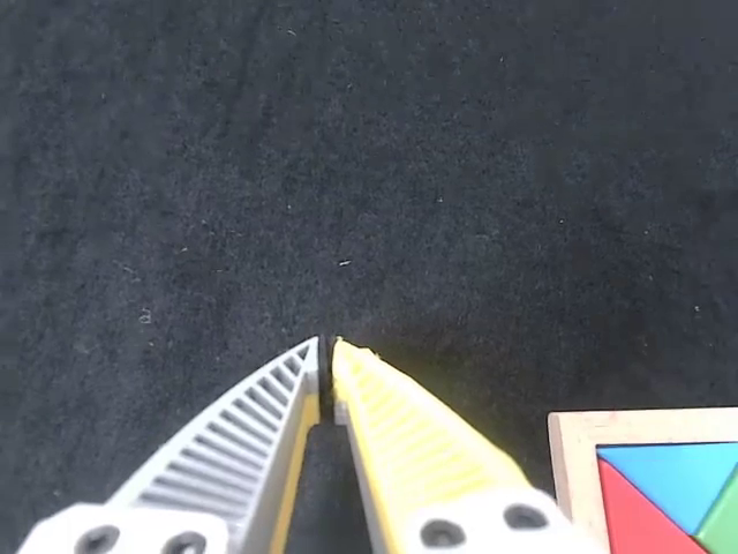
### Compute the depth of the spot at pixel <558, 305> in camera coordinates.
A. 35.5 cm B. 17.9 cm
B.

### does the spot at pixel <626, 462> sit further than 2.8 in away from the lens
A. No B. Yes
B.

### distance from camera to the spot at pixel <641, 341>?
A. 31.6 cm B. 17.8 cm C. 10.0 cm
B.

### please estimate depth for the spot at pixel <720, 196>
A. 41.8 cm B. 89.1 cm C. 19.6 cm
C.

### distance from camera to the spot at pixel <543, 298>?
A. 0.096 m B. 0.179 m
B.

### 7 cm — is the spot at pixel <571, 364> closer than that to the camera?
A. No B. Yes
A.

